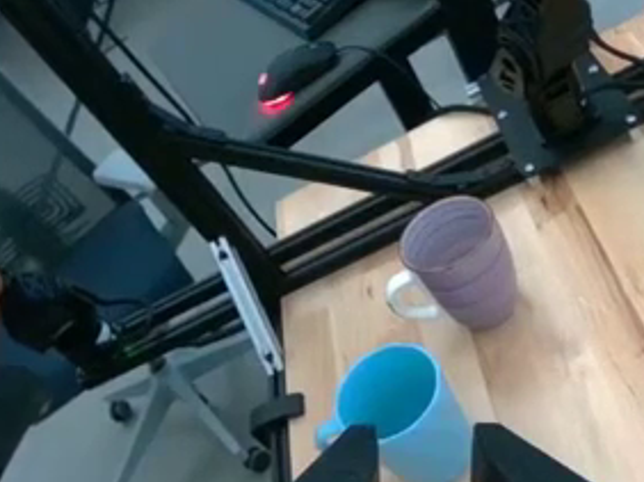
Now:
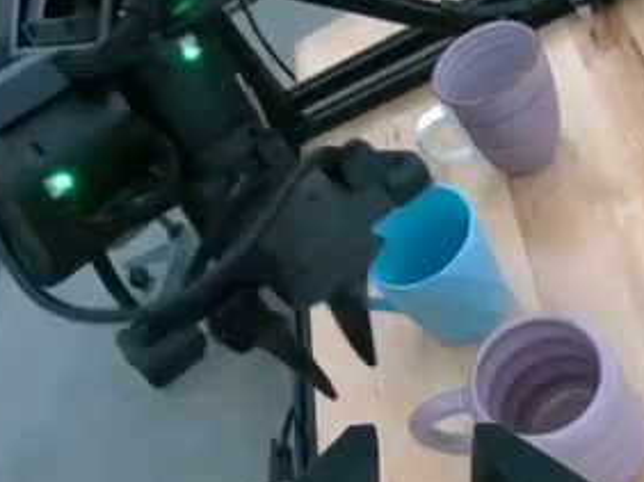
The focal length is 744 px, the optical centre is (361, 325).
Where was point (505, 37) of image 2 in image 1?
[462, 209]
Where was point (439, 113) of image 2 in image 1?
[406, 277]
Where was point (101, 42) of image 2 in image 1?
moved
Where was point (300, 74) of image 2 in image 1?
[280, 231]
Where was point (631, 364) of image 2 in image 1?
out of view
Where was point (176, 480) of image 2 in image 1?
out of view
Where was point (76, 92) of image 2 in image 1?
moved
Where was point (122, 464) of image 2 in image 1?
out of view
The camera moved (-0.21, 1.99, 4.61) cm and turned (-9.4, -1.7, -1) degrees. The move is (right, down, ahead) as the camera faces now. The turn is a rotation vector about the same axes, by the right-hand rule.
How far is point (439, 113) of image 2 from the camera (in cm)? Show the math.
In image 1: (406, 277)
Lens distortion: small
With the camera's turn undone = (406, 277) rotated by (9.4, 1.7, 1) degrees = (432, 153)
Disparity in y = 153 - 113 = 40 px
Pixels from centre = 153 - 325 = -172 px
Depth = (focal length * move down - pixels from centre * move ahead) / disparity = (744 * 1.99 - (-172) * 4.61) / 40 = (1480.56 - (-792.92)) / 40 = 2273.48 / 40 = 56.8 cm
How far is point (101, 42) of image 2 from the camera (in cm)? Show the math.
In image 1: it moved, so can't triangulate
Estimated depth ~ 27.9 cm
